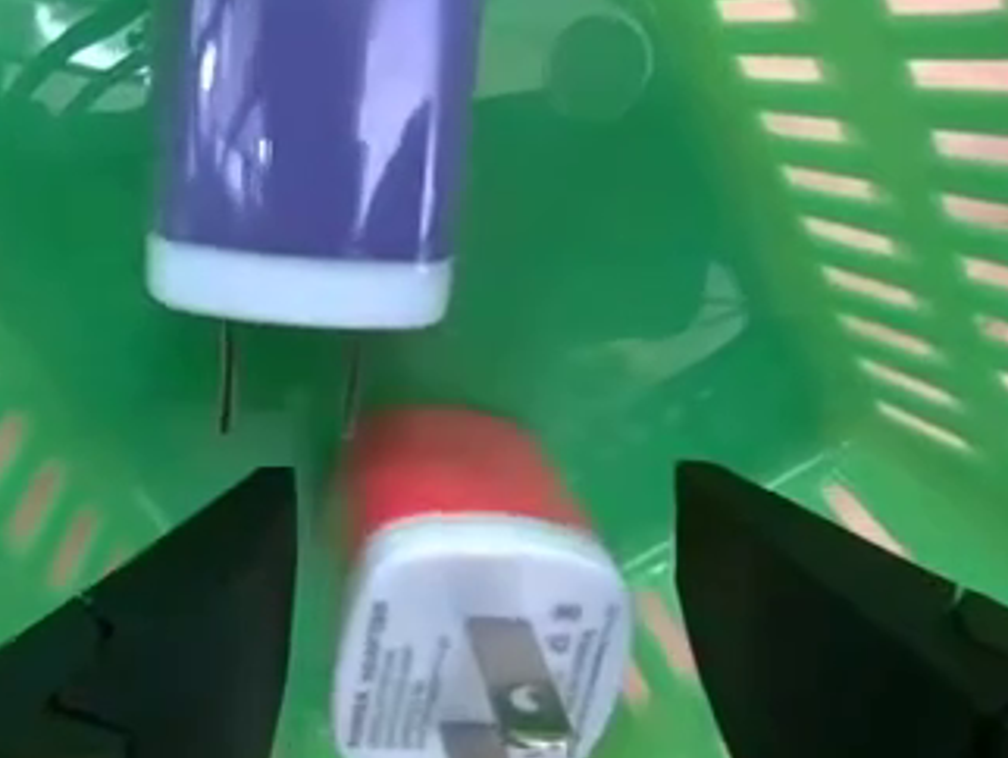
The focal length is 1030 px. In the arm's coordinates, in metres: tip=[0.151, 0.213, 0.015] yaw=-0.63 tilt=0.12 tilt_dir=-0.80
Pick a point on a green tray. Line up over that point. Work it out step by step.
Green tray: at (918, 164)
Going straight down, the gripper lands at: (508, 520)
Error right in the image ≈ 0.039 m
Error up in the image ≈ 0.037 m
Image right, in the arm's axes = (cos(yaw), sin(yaw)) = (cos(-0.63), sin(-0.63)) = (0.808, -0.589)
Image up, in the arm's axes = (-sin(yaw), cos(yaw)) = (0.589, 0.808)
Move = error right × image right + error up × image up = 0.039 × (0.808, -0.589) + 0.037 × (0.589, 0.808) = (0.053, 0.007) m
New position = tip + move = (0.151, 0.213) + (0.053, 0.007) = (0.204, 0.220) m
Distance to move = √(0.053² + 0.007²) = 0.053 m
Lined up before moving (within 0.02 m)? 0.053 ≥ 0.02, so no
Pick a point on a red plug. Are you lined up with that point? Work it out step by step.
Red plug: at (464, 621)
Going straight down, the gripper lands at: (508, 520)
Error right in the image ≈ -0.006 m
Error up in the image ≈ -0.005 m
Image right, in the arm's axes = (cos(yaw), sin(yaw)) = (cos(-0.63), sin(-0.63)) = (0.808, -0.589)
Image up, in the arm's axes = (-sin(yaw), cos(yaw)) = (0.589, 0.808)
Move = error right × image right + error up × image up = -0.006 × (0.808, -0.589) + (-0.005) × (0.589, 0.808) = (-0.008, -0.001) m
New position = tip + move = (0.151, 0.213) + (-0.008, -0.001) = (0.143, 0.212) m
Distance to move = √((-0.008)² + (-0.001)²) = 0.008 m
Lined up (within 0.02 m)? 0.008 < 0.02, so yes
